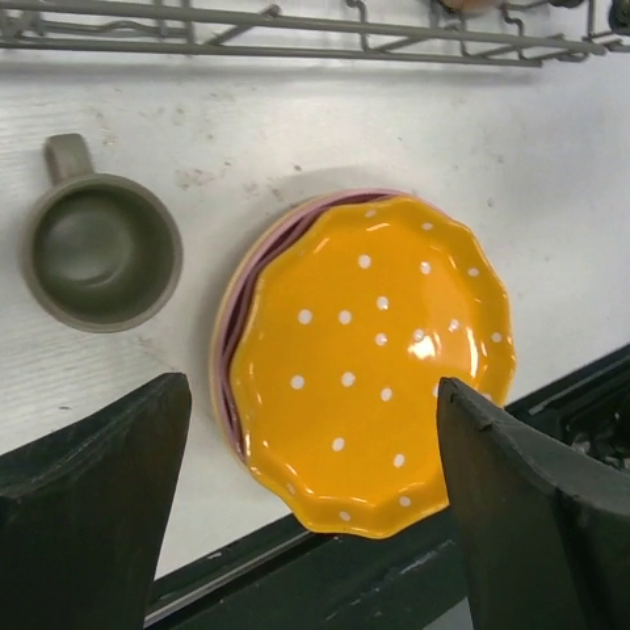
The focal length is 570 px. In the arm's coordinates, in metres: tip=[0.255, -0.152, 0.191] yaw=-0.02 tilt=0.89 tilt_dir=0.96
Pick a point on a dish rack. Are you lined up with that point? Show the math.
Dish rack: at (618, 29)
Where the gripper would land, going straight down: (156, 315)
Gap right in the image ≈ 0.304 m
Gap up in the image ≈ 0.167 m
Image right, in the arm's axes = (cos(yaw), sin(yaw)) = (cos(-0.02), sin(-0.02)) = (1.000, -0.020)
Image up, in the arm's axes = (-sin(yaw), cos(yaw)) = (0.020, 1.000)
Move = gap right · image right + gap up · image up = 0.304 · (1.000, -0.020) + 0.167 · (0.020, 1.000) = (0.307, 0.161) m
Goal = tip + move = (0.255, -0.152) + (0.307, 0.161) = (0.562, 0.009) m
Length of the move = √(0.307² + 0.161²) = 0.347 m
Lined up (within 0.02 m)? 0.347 ≥ 0.02, so no
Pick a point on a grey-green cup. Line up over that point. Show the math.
Grey-green cup: at (100, 255)
Where the gripper would land, going straight down: (156, 315)
Gap right in the image ≈ -0.013 m
Gap up in the image ≈ 0.026 m
Image right, in the arm's axes = (cos(yaw), sin(yaw)) = (cos(-0.02), sin(-0.02)) = (1.000, -0.020)
Image up, in the arm's axes = (-sin(yaw), cos(yaw)) = (0.020, 1.000)
Move = gap right · image right + gap up · image up = -0.013 · (1.000, -0.020) + 0.026 · (0.020, 1.000) = (-0.012, 0.026) m
Goal = tip + move = (0.255, -0.152) + (-0.012, 0.026) = (0.243, -0.126) m
Length of the move = √((-0.012)² + 0.026²) = 0.029 m
Lined up before moving (within 0.02 m)? 0.029 ≥ 0.02, so no
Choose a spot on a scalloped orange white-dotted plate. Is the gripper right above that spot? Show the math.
Scalloped orange white-dotted plate: at (378, 314)
Where the gripper would land, going straight down: (156, 315)
Gap right in the image ≈ 0.133 m
Gap up in the image ≈ -0.012 m
Image right, in the arm's axes = (cos(yaw), sin(yaw)) = (cos(-0.02), sin(-0.02)) = (1.000, -0.020)
Image up, in the arm's axes = (-sin(yaw), cos(yaw)) = (0.020, 1.000)
Move = gap right · image right + gap up · image up = 0.133 · (1.000, -0.020) + (-0.012) · (0.020, 1.000) = (0.133, -0.015) m
Goal = tip + move = (0.255, -0.152) + (0.133, -0.015) = (0.388, -0.167) m
Length of the move = √(0.133² + (-0.015)²) = 0.134 m
Lined up (within 0.02 m)? 0.134 ≥ 0.02, so no
